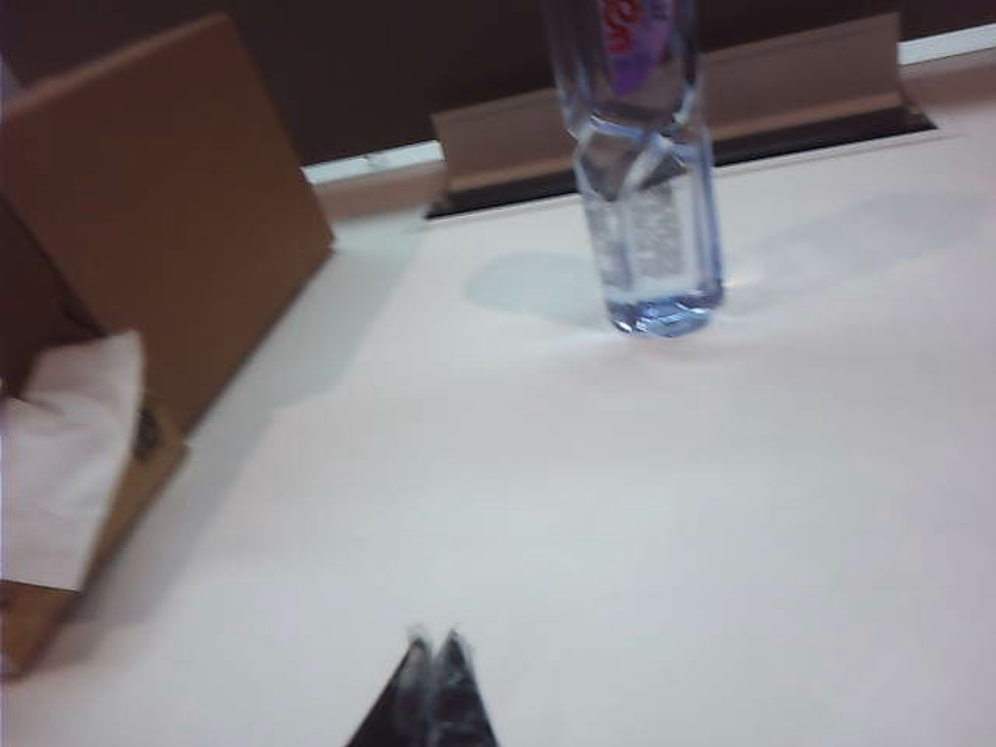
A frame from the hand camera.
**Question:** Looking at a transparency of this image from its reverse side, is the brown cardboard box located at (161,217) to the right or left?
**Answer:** right

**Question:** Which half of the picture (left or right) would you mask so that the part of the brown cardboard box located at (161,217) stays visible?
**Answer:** right

